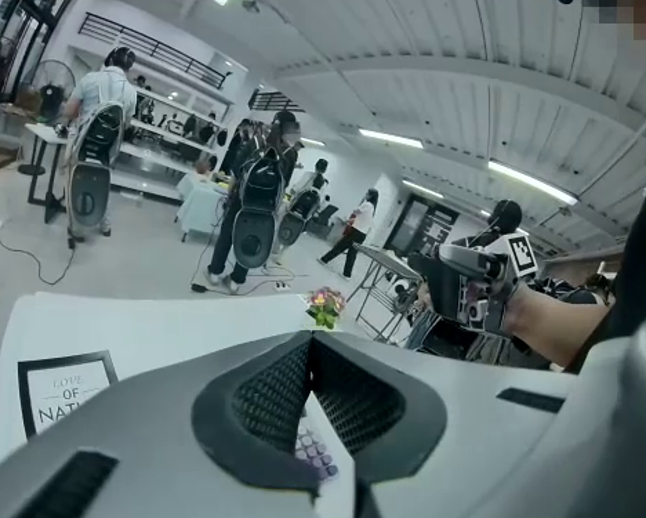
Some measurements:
Input: Can you tell if the spot at pixel (330, 35) is more than 3 feet away from the camera? (yes/no)
Output: yes
Input: What's the camera depth reading for the spot at pixel (456, 254) (feet)? Use a full sentence.
Output: The estimated depth of the spot at pixel (456, 254) from the camera is 0.9 feet.
Input: how far behind the spot at pixel (127, 290), depth-wise, is the spot at pixel (214, 254) (feet)? Use a full sentence.
Output: The depth gap between the spot at pixel (127, 290) and the farther spot at pixel (214, 254) is 1.8 feet.
Input: Depth reading at the spot at pixel (464, 107) (feet)? Use a full sentence.
Output: The z-distance from the camera to the spot at pixel (464, 107) is 6.4 feet.
